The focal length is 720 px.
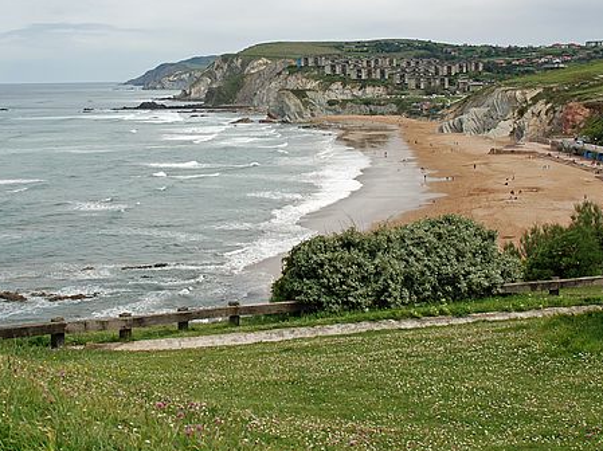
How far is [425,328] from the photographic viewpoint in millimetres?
17896

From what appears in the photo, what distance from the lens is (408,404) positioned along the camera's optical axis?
34.6ft

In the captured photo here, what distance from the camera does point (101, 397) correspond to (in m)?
7.36

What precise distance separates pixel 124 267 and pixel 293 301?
60.1 feet

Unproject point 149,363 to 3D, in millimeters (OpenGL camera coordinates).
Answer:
(-3078, -2775, -14565)

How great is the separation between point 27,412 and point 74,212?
4647 centimetres

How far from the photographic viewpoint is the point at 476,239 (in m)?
21.7

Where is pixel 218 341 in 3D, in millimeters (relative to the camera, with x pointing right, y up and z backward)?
(-2047, -2810, -17645)

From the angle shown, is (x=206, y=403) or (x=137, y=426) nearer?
(x=137, y=426)

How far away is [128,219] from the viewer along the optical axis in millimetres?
48439

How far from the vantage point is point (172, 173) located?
2751 inches

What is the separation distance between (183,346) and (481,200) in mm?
42609

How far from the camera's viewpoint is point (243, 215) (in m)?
49.8

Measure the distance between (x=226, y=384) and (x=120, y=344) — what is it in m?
6.56

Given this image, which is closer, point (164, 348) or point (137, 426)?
point (137, 426)

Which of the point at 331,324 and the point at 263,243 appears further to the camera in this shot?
the point at 263,243

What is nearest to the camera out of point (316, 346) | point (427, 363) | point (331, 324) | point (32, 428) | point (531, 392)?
point (32, 428)

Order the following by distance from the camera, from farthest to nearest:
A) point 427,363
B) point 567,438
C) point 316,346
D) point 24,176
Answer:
1. point 24,176
2. point 316,346
3. point 427,363
4. point 567,438

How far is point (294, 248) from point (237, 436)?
14145 millimetres

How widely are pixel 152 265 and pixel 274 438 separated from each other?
3011cm

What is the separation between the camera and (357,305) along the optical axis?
20120 millimetres

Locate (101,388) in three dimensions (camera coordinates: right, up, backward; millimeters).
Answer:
(-2349, -1909, -8407)

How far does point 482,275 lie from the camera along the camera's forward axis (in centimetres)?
2091
